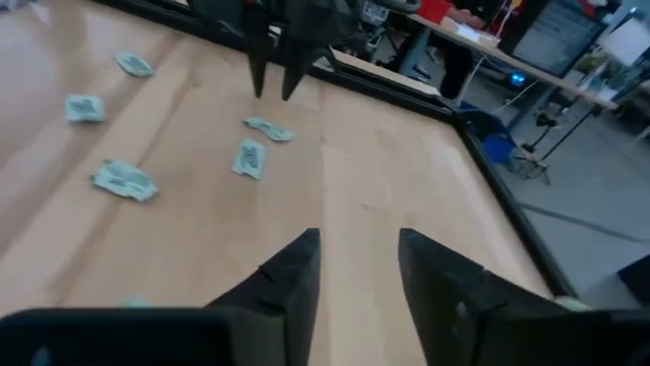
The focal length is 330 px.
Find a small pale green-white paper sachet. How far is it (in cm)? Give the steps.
Location: (251, 156)
Endpoints: (238, 154), (264, 163)
Size in pixels = √((264 - 238)² + (163 - 154)²) = 28 px
Physical size ≈ 3.1 cm
Depth = focal length × physical size / size in pixels = 330 × 3.1 / 28 = 36.5 cm
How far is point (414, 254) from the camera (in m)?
0.089
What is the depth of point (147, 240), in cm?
26.1
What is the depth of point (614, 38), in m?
2.088
